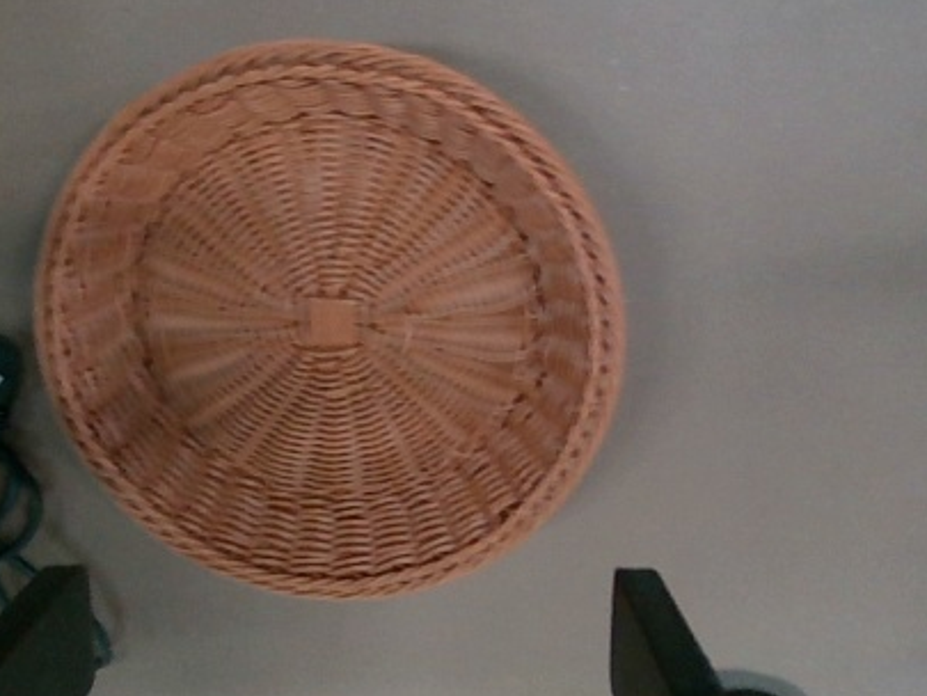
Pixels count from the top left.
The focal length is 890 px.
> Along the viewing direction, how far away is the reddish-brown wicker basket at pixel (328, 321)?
18.5 inches
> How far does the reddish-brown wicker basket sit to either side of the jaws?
left 1.5 inches
